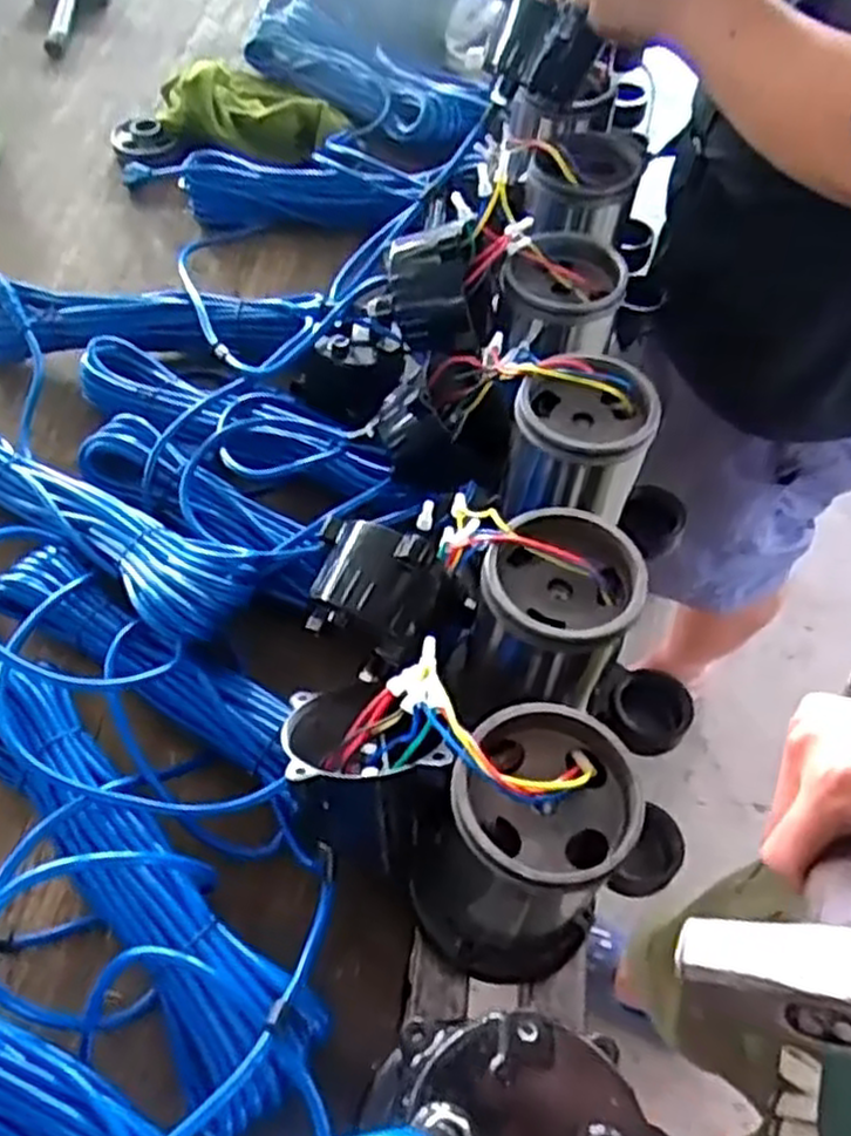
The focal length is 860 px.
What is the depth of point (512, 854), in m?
0.429
